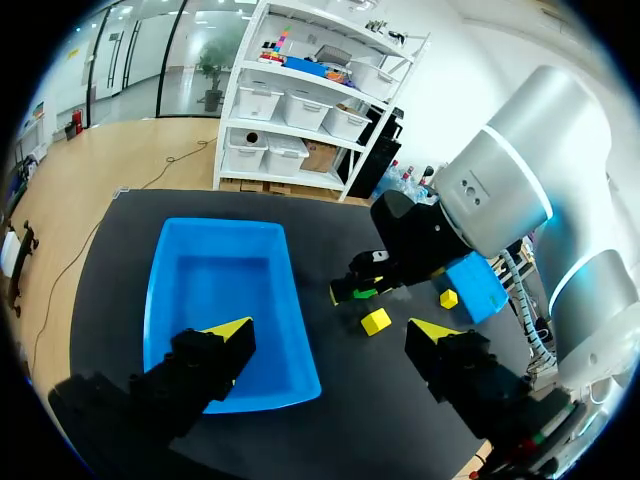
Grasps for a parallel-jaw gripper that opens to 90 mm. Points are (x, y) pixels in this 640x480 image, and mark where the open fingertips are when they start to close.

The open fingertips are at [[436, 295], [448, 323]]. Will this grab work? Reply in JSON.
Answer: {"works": false, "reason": "slips"}

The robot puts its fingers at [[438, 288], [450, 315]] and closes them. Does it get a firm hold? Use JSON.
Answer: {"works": true}

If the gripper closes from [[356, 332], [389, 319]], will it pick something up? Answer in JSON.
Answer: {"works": true}

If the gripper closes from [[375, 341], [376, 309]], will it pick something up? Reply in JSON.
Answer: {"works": true}

